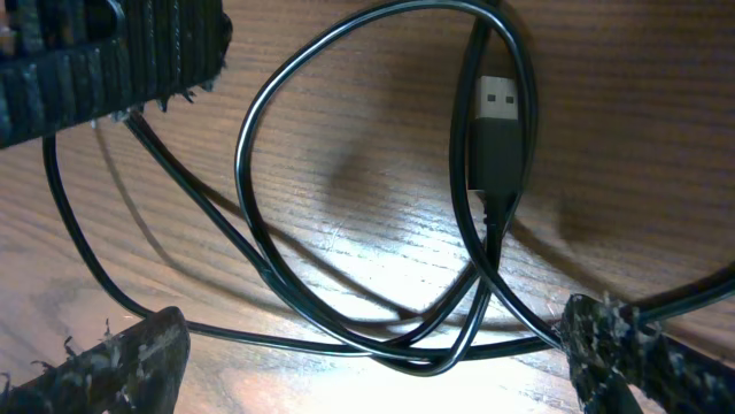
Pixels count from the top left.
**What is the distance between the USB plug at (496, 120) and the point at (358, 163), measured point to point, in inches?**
1.9 in

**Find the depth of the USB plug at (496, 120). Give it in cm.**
10.8 cm

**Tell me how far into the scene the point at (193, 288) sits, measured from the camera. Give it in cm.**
17.2 cm

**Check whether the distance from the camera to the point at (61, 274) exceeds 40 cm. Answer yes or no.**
no

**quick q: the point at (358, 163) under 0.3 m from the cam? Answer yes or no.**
yes

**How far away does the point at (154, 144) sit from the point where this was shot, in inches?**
6.3 in

